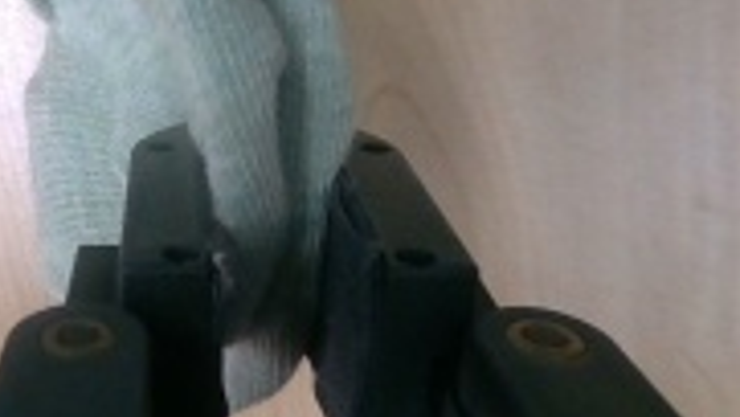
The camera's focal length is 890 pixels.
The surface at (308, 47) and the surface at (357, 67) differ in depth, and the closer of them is the surface at (308, 47).
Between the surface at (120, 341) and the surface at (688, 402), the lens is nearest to the surface at (120, 341).
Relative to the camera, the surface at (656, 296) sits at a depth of 8.3 inches.
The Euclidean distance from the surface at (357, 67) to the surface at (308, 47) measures 3.2 inches.
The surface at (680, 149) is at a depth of 7.9 inches.
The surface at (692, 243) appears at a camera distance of 8.1 inches.
